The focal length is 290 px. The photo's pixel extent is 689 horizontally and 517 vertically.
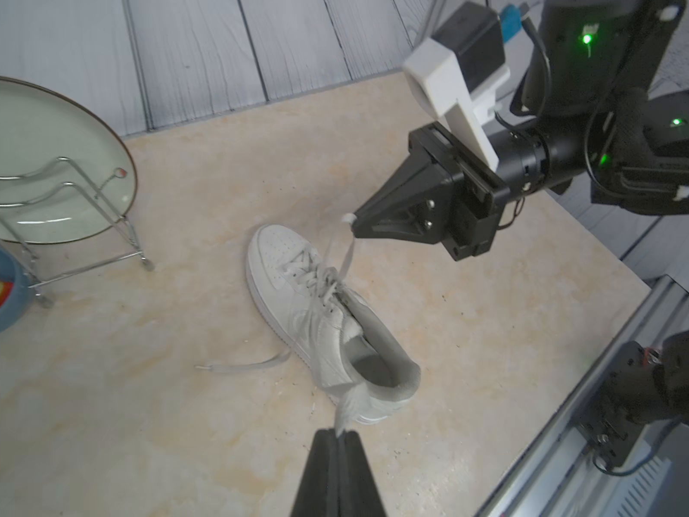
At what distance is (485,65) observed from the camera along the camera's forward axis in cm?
16.7

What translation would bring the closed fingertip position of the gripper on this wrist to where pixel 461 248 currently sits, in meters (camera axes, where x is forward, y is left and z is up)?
(0.143, -0.097, 0.062)

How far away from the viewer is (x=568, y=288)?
0.525 m

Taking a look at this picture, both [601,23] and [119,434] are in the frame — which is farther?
[119,434]

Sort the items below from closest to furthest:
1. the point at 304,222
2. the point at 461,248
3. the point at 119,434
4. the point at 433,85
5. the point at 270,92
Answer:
the point at 433,85, the point at 461,248, the point at 119,434, the point at 304,222, the point at 270,92

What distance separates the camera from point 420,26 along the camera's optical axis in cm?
75.6

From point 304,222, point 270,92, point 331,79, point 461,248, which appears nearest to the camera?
point 461,248

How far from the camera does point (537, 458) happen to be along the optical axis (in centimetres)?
36.7

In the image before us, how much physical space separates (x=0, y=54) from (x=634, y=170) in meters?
0.647

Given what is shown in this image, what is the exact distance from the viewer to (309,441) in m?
0.319

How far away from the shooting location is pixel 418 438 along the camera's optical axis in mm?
347

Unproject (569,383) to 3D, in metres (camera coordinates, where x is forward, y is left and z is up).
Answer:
(0.433, -0.326, -0.171)

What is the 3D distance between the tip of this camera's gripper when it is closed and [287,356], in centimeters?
28.0

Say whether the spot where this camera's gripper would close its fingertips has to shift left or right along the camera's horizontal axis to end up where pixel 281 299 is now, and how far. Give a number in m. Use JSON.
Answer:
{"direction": "left", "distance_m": 0.071}

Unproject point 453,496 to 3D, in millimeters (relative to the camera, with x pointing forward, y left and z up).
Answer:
(326, -123, -256)

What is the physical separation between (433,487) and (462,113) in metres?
0.358

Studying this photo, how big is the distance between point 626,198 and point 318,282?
259 mm

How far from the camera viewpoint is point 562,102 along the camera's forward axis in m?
0.209

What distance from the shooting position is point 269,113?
58.3 centimetres

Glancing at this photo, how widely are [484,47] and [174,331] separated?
38.6cm

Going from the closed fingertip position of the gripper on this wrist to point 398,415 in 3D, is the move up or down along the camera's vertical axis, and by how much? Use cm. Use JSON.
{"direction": "down", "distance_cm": 12.8}

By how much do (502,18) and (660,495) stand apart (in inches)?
21.87

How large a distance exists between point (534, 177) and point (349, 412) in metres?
0.223

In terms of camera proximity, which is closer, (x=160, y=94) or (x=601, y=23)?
(x=601, y=23)

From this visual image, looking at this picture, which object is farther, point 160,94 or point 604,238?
point 604,238

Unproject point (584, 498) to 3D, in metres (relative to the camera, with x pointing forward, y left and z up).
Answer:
(0.356, -0.292, -0.275)

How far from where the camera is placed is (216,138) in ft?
1.702
